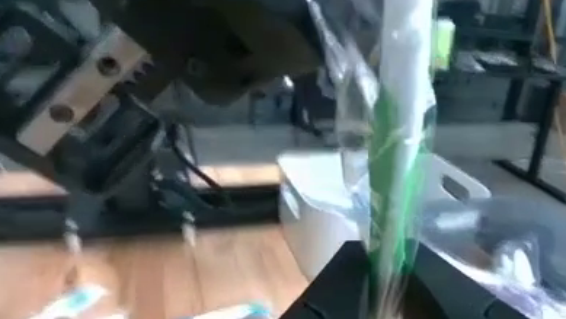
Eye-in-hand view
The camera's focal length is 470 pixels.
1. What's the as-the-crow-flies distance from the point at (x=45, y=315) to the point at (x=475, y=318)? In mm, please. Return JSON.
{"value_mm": 383}
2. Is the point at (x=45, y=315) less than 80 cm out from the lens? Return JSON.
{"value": true}
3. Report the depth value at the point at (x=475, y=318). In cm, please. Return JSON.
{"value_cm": 6.4}
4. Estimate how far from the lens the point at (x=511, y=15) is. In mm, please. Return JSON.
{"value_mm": 3801}
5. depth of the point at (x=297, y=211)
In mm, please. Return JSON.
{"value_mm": 446}
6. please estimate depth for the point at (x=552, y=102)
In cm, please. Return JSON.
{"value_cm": 293.5}
